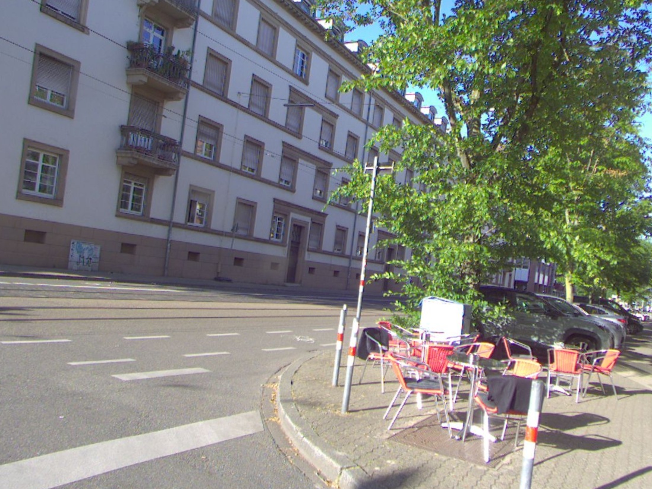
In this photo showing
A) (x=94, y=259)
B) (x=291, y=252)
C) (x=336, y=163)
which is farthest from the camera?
(x=336, y=163)

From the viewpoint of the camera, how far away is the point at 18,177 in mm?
20648

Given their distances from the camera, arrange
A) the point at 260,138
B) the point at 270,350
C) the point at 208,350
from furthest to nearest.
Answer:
1. the point at 260,138
2. the point at 270,350
3. the point at 208,350

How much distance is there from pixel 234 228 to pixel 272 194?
3.96 m

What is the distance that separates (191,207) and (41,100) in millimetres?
10743

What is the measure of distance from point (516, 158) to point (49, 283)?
46.8 ft

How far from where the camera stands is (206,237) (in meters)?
29.1

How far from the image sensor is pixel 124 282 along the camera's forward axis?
22449 mm

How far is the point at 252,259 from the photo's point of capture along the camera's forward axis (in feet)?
107

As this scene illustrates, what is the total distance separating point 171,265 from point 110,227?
3.82 meters

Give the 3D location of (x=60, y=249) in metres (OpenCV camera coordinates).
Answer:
(-9.94, 0.18, 22.30)

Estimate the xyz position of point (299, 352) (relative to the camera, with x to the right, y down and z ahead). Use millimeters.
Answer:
(-493, 1957, 11004)

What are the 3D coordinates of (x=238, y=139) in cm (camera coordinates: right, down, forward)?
(-451, -520, 3057)

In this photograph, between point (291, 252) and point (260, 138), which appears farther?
point (291, 252)

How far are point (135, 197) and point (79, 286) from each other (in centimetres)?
834

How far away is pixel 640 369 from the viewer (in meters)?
13.9

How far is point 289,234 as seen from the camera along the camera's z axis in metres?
35.4

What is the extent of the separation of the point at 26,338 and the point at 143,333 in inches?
88.7

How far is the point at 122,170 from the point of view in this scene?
2444cm

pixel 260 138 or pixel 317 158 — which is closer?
pixel 260 138

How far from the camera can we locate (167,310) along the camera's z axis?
1439cm

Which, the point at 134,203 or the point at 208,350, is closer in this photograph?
the point at 208,350

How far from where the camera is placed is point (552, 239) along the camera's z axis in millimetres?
9370
